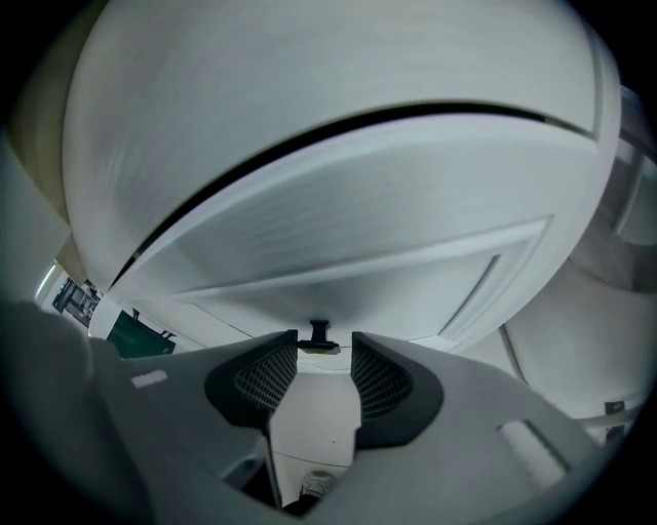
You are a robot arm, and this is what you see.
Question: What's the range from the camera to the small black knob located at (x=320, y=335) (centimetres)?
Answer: ~11.0cm

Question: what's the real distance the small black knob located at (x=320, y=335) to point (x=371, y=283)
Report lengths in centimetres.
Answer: ~6.0cm

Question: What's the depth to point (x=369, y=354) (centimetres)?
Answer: ~7.9cm

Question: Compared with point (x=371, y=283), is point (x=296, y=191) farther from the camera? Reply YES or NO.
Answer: NO

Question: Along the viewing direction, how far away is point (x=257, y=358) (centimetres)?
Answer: ~6.2cm

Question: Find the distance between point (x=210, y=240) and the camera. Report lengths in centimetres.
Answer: ~6.6cm

